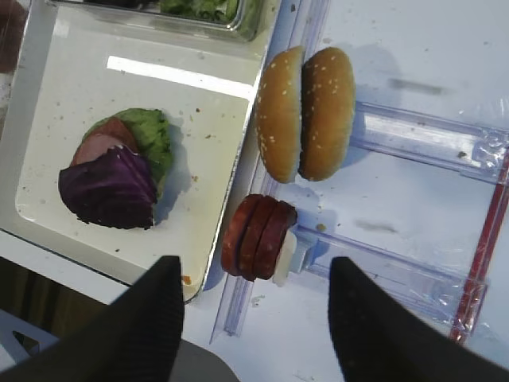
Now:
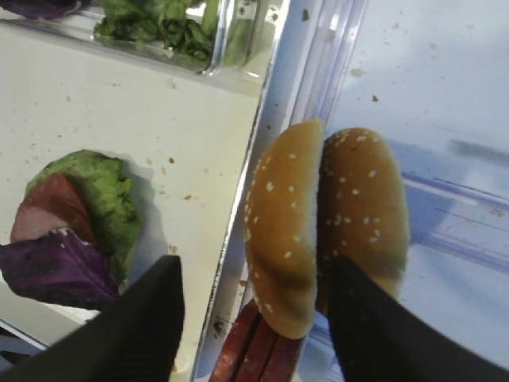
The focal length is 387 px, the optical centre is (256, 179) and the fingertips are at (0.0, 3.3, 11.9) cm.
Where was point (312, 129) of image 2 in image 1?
[298, 47]
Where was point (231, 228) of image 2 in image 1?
[243, 140]
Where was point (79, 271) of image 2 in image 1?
[129, 176]
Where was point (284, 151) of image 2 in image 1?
[282, 59]
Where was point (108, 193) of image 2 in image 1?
[150, 131]
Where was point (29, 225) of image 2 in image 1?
[90, 149]
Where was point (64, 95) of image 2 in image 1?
[120, 70]
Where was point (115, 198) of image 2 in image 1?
[156, 133]
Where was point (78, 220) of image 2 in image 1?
[129, 143]
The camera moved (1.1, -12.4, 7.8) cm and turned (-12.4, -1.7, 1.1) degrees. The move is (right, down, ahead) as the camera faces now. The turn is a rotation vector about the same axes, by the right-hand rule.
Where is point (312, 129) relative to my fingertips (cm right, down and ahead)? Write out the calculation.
Match in image 1: (298, 47)
Lens distortion: small
With the camera's turn undone = (298, 47) rotated by (12.4, 1.7, -1.1) degrees = (311, -57)
Disparity in y = -57 - 129 = -186 px
Pixels from centre = -57 - 179 = -236 px
Depth = (focal length × move down - pixels from centre × move ahead) / disparity = (387 × (-12.4) - (-236) × 7.8) / (-186) = (-4798.8 - (-1840.8)) / (-186) = -2958 / (-186) = 15.9 cm
Right of the camera = (x - centre x) × depth / focal length = (312 - 256) × 15.9 / 387 = 2.3 cm
Down from the camera = (y - centre y) × depth / focal length = (129 - 179) × 15.9 / 387 = -2.1 cm
Offset = (right, down, depth) - fingertips = (2.3, -2.1, 15.9) - (0.0, 3.3, 11.9) = (2.3, -5.4, 4.0) cm
Would the fingertips close on that exact spot? no
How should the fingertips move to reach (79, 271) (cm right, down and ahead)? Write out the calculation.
Match in image 1: (129, 176)
Lens distortion: small
With the camera's turn undone = (129, 176) rotated by (12.4, 1.7, -1.1) degrees = (138, 94)
Disparity in y = 94 - 271 = -177 px
Pixels from centre = 94 - 179 = -85 px
Depth = (focal length × move down - pixels from centre × move ahead) / disparity = (387 × (-12.4) - (-85) × 7.8) / (-177) = (-4798.8 - (-663)) / (-177) = -4135.8 / (-177) = 23.4 cm
Right of the camera = (x - centre x) × depth / focal length = (79 - 256) × 23.4 / 387 = -10.7 cm
Down from the camera = (y - centre y) × depth / focal length = (271 - 179) × 23.4 / 387 = 5.6 cm
Offset = (right, down, depth) - fingertips = (-10.7, 5.6, 23.4) - (0.0, 3.3, 11.9) = (-10.7, 2.3, 11.5) cm
Would the fingertips close on that exact spot? no
